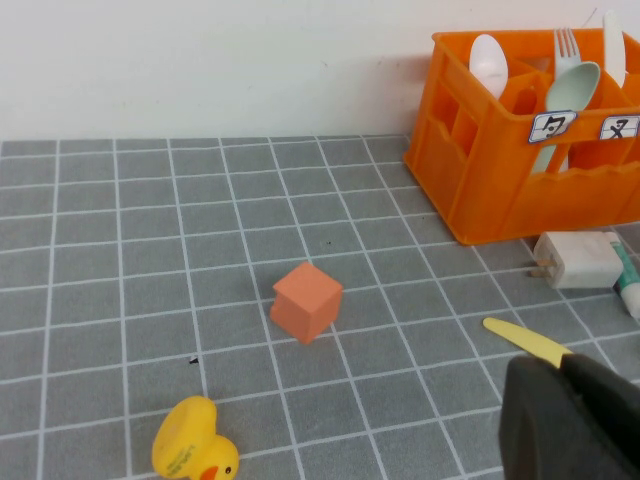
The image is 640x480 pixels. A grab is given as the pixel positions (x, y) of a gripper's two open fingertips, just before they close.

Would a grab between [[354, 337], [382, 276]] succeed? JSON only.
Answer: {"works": false, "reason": "misses"}

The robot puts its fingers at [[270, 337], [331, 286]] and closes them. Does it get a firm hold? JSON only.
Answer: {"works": true}

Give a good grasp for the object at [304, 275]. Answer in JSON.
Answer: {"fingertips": [[258, 333], [346, 292]]}

